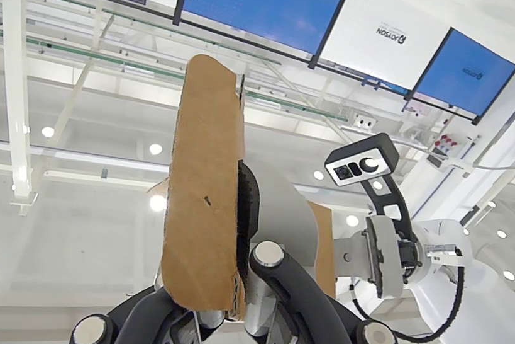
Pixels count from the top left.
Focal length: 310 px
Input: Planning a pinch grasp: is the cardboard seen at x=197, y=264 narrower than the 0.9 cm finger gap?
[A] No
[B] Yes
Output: [A] No
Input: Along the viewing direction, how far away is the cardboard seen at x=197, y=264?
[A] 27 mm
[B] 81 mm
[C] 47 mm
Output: [B] 81 mm
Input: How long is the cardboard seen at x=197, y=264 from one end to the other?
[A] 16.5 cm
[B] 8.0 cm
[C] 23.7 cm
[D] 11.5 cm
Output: [B] 8.0 cm
